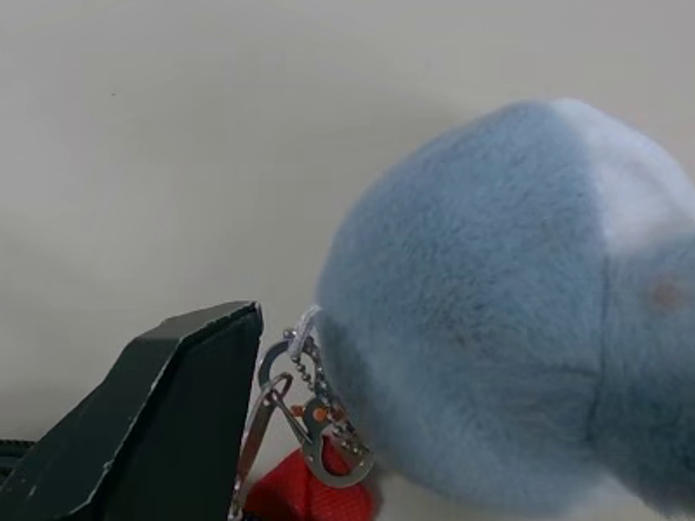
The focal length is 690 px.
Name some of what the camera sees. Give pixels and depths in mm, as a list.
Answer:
- grey plush charm [536,306]: 85 mm

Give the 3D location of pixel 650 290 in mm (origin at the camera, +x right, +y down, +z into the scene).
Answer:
(38, 4, 82)

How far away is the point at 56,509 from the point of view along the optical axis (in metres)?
0.061

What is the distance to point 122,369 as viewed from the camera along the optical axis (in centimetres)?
7.5

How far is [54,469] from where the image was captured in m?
0.065

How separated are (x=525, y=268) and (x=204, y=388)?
0.138 feet

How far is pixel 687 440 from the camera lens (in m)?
0.079

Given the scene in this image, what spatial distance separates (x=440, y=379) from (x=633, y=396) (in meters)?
0.025

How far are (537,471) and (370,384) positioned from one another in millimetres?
26

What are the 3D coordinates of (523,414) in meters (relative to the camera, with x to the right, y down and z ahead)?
(0.023, 0.020, 0.087)

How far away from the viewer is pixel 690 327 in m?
0.080

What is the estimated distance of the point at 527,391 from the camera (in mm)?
86

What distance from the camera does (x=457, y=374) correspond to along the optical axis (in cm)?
9.0

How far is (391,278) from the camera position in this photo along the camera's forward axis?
9.8 centimetres

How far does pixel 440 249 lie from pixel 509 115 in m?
0.024
